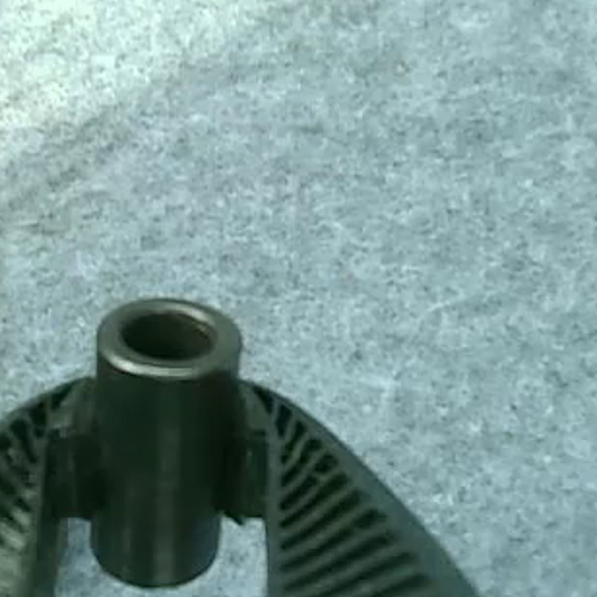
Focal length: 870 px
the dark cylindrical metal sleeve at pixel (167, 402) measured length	39 millimetres
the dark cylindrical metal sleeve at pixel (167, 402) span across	18 millimetres
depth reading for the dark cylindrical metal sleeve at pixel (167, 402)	111 millimetres
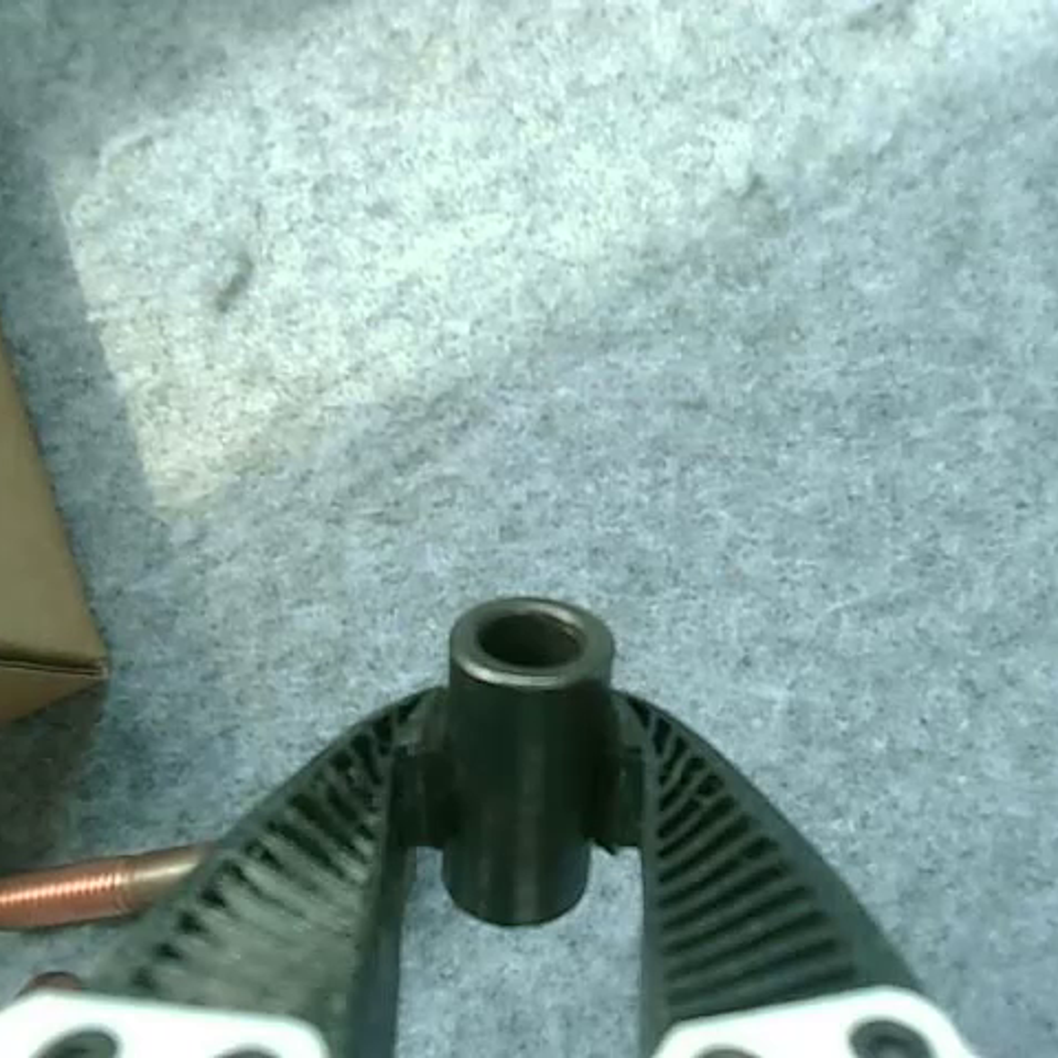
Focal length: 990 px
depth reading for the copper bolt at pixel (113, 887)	166 millimetres
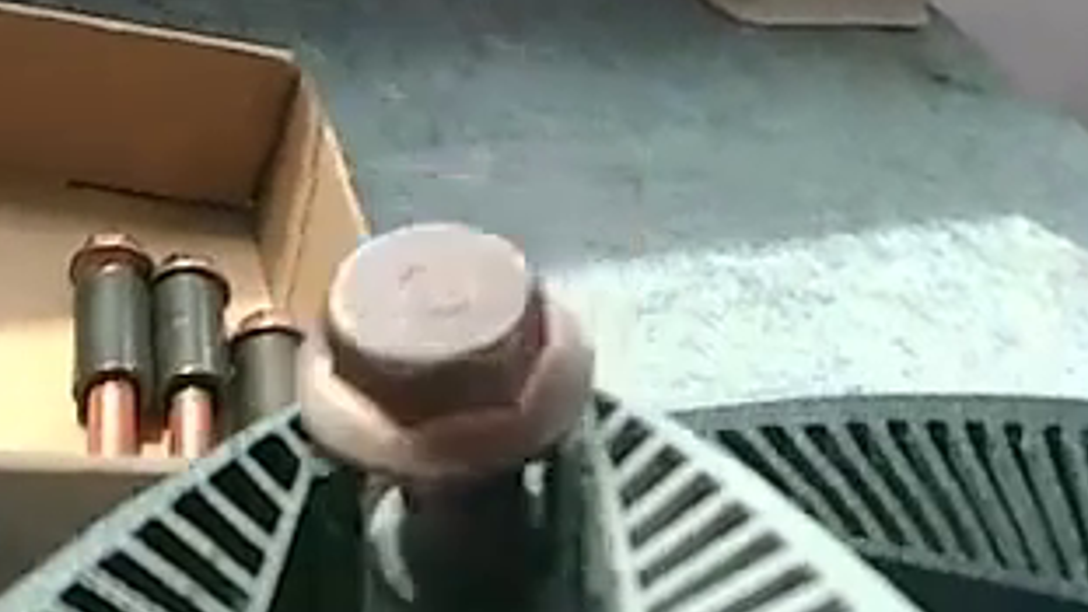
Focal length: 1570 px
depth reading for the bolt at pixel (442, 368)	113 millimetres
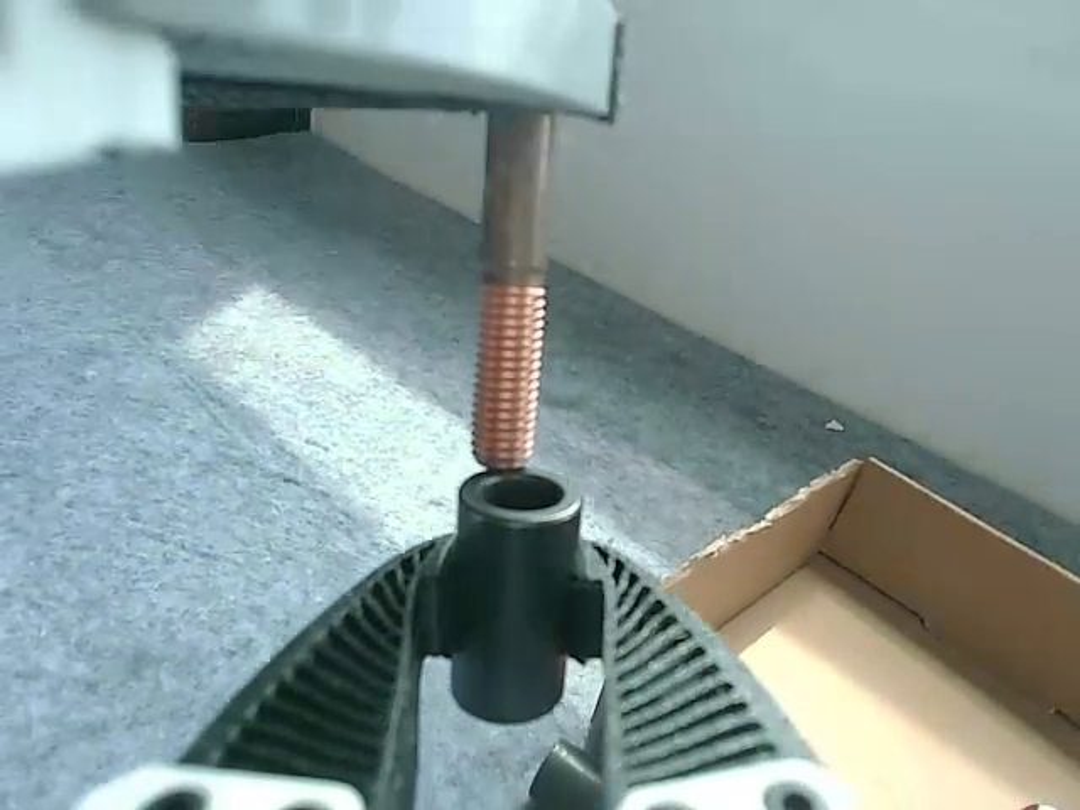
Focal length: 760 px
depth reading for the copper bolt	113 millimetres
